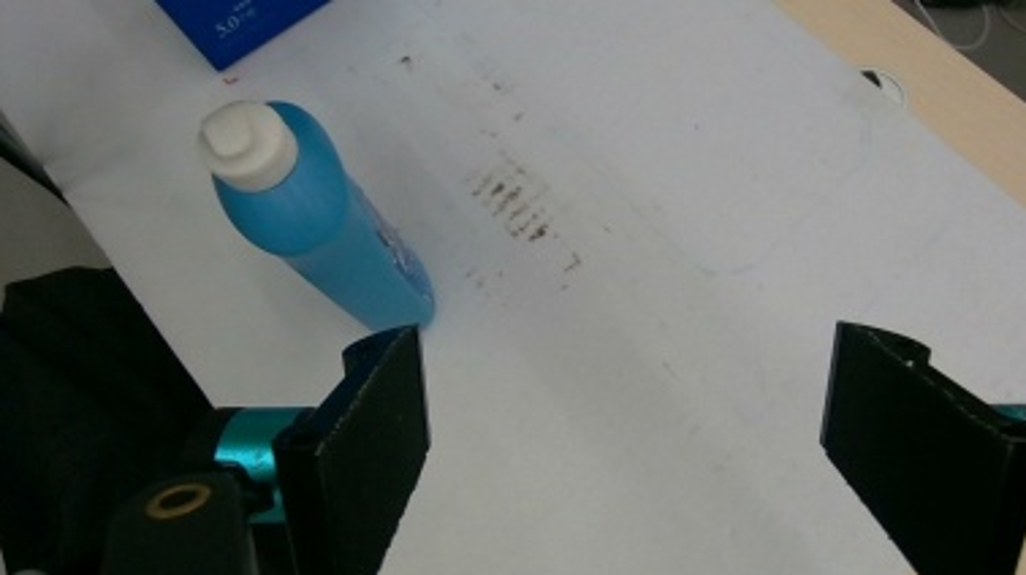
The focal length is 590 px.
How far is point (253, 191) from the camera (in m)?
0.229
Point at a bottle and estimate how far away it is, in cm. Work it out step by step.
Position in the image: (299, 210)
Edge pixels: (273, 251), (359, 189)
Apparent span = sqrt((359 - 273)**2 + (251 - 189)**2) = 106 px
Physical span ~ 4.4 cm
Depth = focal length * physical span / apparent span = 590 * 4.4 / 106 = 24.5 cm
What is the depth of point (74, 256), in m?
0.498
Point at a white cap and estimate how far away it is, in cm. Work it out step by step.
Position in the image: (245, 142)
Edge pixels: (217, 176), (278, 114)
Apparent span = sqrt((278 - 217)**2 + (176 - 114)**2) = 87 px
Physical span ~ 3.3 cm
Depth = focal length * physical span / apparent span = 590 * 3.3 / 87 = 22.4 cm
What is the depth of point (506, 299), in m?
0.401
